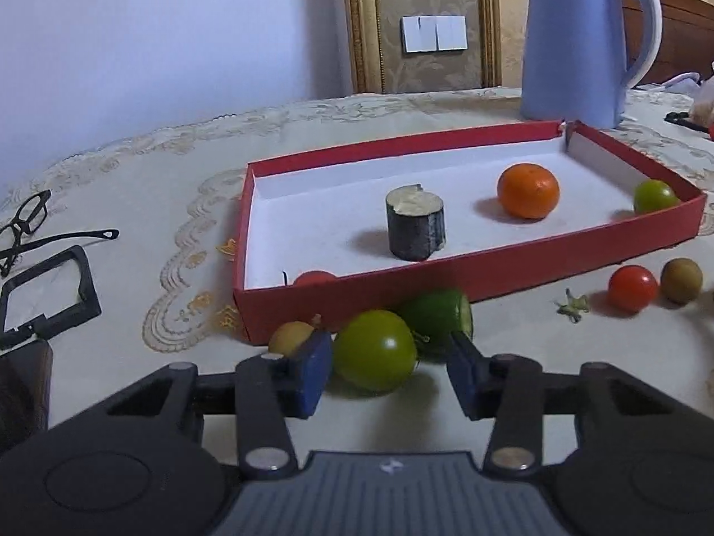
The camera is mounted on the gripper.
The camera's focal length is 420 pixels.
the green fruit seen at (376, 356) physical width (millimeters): 33
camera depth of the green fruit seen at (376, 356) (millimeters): 159
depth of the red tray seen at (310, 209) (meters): 0.323
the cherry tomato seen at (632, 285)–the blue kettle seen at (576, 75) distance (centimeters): 37.8
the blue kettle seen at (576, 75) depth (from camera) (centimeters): 46.9
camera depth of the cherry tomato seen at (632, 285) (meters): 0.191
